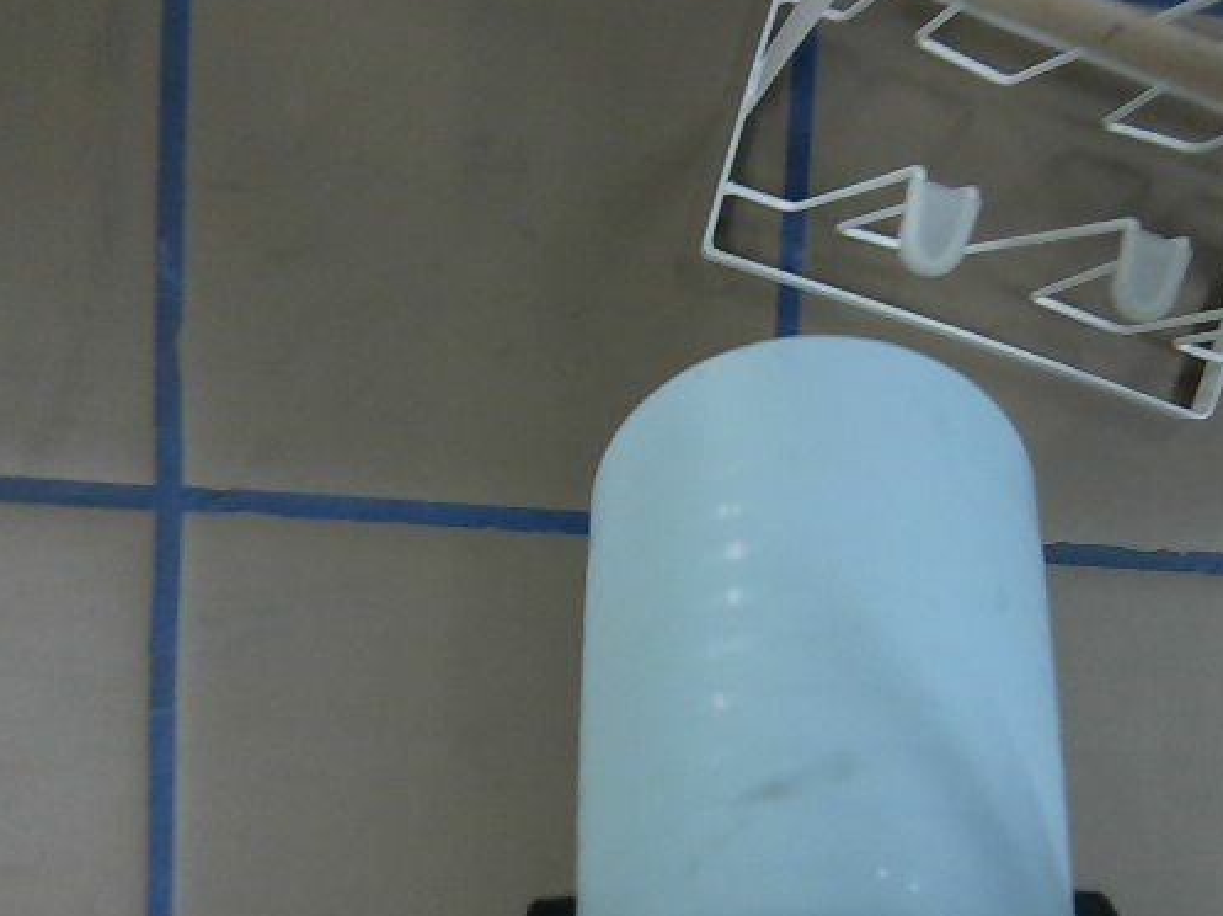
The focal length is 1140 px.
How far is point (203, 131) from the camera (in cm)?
43.2
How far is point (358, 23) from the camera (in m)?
0.436
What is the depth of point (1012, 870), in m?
0.127
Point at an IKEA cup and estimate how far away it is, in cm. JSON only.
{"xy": [810, 737], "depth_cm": 12.8}
